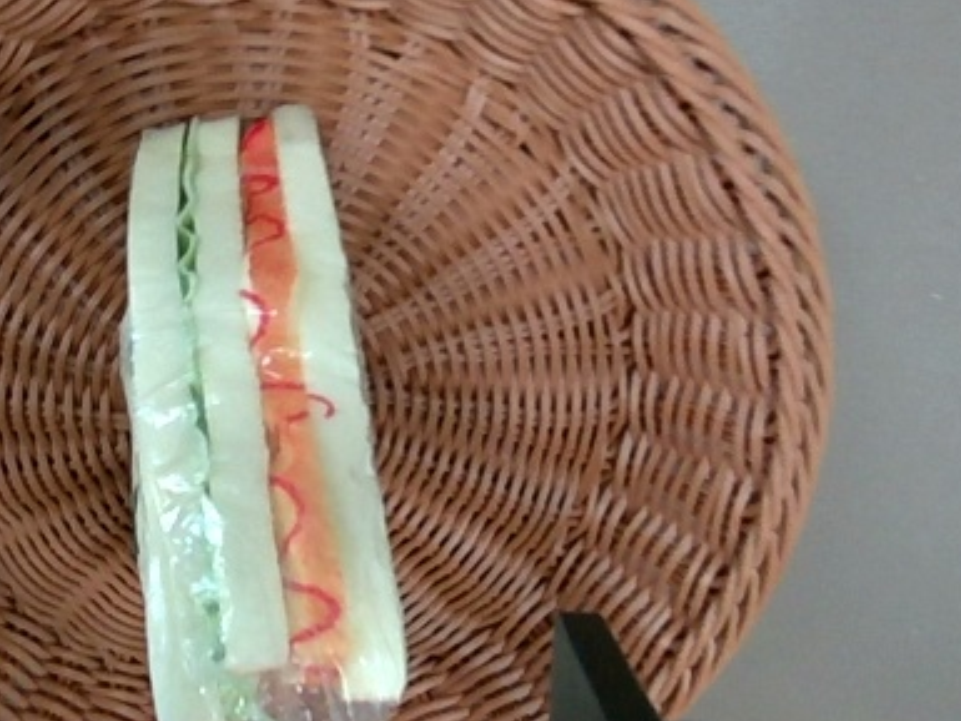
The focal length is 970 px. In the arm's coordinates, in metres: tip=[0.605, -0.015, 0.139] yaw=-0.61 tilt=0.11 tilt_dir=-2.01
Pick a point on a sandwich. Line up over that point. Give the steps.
Sandwich: at (253, 467)
Where the gripper would land: (279, 559)
Offset right in the image: about -0.006 m
Offset up in the image: about 0.013 m
Image right, in the arm's axes = (cos(yaw), sin(yaw)) = (cos(-0.61), sin(-0.61)) = (0.820, -0.573)
Image up, in the arm's axes = (-sin(yaw), cos(yaw)) = (0.573, 0.820)
Move = offset right * image right + offset up * image up = -0.006 * (0.820, -0.573) + 0.013 * (0.573, 0.820) = (0.003, 0.014) m
Goal = tip + move = (0.605, -0.015) + (0.003, 0.014) = (0.608, -0.001) m
Distance to move = sqrt(0.003^2 + 0.014^2) = 0.014 m
Lined up to begin with (within 0.02 m)? 0.014 < 0.02, so yes
